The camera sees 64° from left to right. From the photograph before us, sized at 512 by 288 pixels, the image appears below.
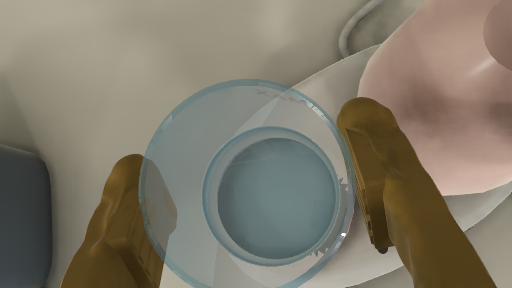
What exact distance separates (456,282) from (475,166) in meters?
0.082

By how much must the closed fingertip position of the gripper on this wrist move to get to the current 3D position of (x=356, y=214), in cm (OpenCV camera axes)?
(5.6, 3.1, 8.7)

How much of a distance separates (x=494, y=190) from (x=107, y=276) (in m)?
0.199

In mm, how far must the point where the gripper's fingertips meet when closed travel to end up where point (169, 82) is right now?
192

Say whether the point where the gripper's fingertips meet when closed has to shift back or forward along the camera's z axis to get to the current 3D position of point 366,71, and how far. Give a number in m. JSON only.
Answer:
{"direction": "forward", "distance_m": 0.043}

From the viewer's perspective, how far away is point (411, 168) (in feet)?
0.323

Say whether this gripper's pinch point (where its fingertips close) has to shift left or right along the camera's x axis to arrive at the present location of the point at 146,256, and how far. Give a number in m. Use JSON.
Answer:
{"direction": "left", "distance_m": 0.028}

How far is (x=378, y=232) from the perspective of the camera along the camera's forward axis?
0.102 m

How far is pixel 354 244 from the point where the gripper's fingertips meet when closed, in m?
0.111

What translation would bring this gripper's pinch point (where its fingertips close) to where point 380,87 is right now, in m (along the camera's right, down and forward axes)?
(0.048, -0.029, 0.018)

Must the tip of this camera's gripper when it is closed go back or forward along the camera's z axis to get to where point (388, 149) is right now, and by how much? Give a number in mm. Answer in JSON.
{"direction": "back", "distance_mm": 31}

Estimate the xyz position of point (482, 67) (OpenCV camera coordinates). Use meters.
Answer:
(0.063, -0.021, 0.114)

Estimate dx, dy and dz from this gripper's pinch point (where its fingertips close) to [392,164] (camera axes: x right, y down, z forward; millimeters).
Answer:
(35, -3, -36)

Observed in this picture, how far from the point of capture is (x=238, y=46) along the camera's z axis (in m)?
0.305

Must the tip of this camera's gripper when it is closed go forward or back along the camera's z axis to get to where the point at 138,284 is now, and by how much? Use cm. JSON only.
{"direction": "back", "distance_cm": 2.6}

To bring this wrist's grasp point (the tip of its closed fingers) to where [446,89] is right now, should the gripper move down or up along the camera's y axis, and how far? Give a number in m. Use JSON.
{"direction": "up", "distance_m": 0.024}

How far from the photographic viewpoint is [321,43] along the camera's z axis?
0.296 meters

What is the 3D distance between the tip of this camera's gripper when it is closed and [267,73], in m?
0.173

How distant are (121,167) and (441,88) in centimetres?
10.0

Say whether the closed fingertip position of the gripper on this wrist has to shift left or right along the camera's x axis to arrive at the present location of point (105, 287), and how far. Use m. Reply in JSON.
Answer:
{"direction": "left", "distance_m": 0.034}
